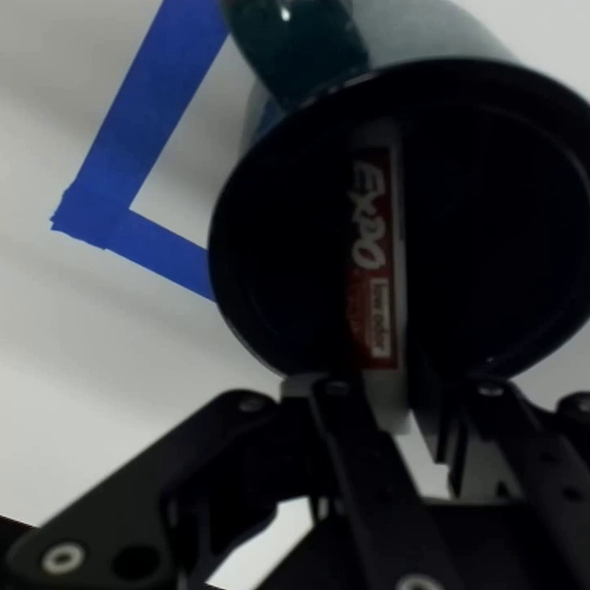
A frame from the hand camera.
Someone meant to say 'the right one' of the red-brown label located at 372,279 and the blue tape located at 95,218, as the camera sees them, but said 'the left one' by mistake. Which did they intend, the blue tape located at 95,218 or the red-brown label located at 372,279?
The red-brown label.
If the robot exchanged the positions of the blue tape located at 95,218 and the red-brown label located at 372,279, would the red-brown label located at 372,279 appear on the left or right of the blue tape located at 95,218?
Left.
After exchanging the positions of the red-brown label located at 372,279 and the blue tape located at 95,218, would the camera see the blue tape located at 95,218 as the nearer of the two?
Yes.
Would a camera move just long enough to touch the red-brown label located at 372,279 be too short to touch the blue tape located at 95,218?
Yes.
